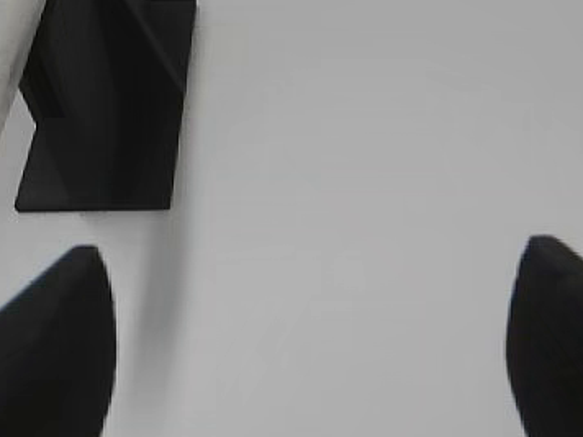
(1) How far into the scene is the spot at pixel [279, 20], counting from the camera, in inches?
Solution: 19.0
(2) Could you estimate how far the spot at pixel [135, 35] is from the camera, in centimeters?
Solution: 41.1
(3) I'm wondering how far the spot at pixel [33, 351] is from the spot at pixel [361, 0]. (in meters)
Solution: 0.430
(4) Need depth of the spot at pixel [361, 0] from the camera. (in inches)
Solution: 19.3
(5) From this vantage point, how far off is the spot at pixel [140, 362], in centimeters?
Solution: 36.9
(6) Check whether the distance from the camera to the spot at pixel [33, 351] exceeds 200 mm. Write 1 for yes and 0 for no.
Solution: 0
